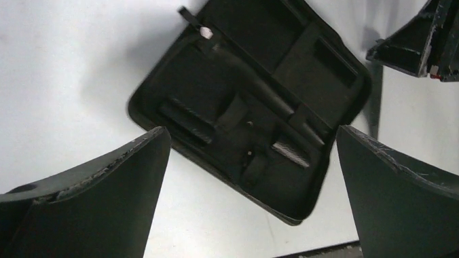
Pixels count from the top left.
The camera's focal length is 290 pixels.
Question: What lateral correction lines the TCP up with the case at (250, 95) in centimetres?
Answer: left: 0.4 centimetres

Question: How far ahead along the tool axis is the case at (250, 95) from the TCP in centimetres?
Answer: 11.7 centimetres

